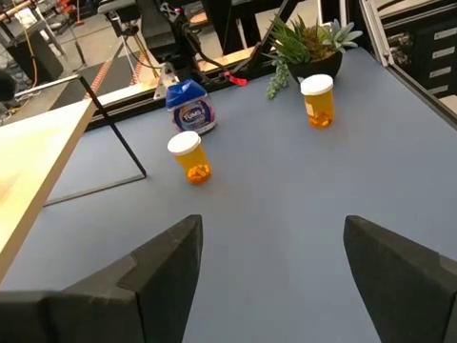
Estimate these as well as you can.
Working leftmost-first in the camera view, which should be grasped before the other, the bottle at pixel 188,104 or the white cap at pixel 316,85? the bottle
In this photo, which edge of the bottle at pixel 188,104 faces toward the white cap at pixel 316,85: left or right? right
